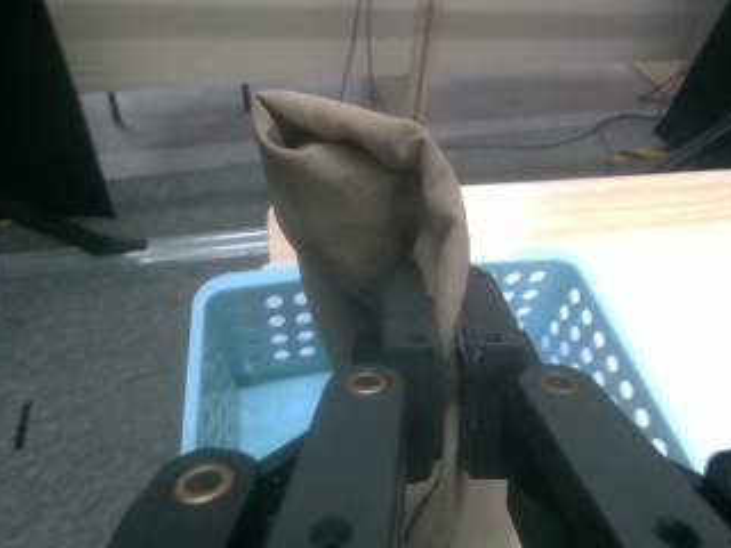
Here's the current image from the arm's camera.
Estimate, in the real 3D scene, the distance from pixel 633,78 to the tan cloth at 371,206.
94.0 in

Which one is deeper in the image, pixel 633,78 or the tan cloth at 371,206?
Pixel 633,78

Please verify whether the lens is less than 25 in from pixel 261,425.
Yes

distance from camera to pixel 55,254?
48.7 in

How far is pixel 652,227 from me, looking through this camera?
17.9 in

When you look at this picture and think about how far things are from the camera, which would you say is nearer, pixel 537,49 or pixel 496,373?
Pixel 496,373

